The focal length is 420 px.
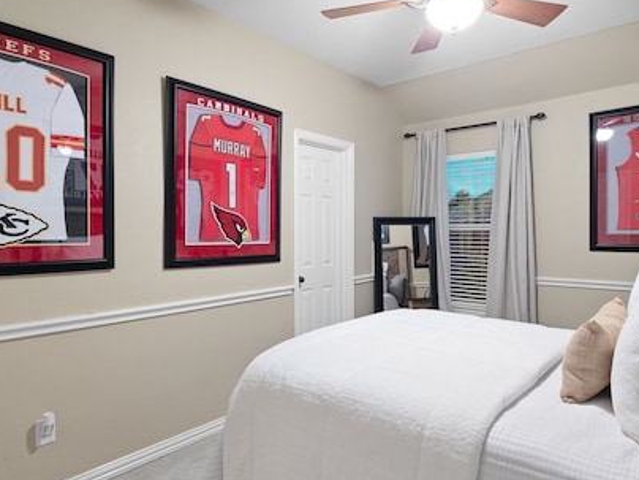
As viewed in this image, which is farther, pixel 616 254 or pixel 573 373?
pixel 616 254

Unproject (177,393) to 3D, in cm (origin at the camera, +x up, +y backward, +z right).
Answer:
(-91, -257, -83)

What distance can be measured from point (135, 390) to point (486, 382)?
1.87 metres

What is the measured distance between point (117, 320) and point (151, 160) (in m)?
0.89

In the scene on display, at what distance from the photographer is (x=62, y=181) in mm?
2105

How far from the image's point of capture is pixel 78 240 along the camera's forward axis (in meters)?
2.17

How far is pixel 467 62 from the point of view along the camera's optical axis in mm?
3427

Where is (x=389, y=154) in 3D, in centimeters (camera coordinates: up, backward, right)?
(87, -428, 73)

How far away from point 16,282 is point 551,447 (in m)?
2.19

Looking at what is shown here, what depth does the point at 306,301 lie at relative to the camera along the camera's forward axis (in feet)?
11.4

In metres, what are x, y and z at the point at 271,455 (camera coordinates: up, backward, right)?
(-0.78, -1.55, -0.17)

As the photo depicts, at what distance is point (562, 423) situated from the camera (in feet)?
3.87

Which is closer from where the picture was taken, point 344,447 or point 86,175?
point 344,447

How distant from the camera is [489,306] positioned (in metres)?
3.74

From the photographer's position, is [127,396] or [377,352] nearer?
[377,352]

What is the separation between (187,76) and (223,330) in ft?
5.25

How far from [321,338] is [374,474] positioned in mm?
781

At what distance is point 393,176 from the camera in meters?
4.33

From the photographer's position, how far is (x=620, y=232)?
3173 mm

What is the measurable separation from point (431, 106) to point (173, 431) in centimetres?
346

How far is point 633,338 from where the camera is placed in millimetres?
1116

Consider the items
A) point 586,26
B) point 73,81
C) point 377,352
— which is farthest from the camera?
point 586,26

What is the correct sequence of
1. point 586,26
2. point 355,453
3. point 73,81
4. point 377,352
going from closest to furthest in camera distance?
point 355,453, point 377,352, point 73,81, point 586,26
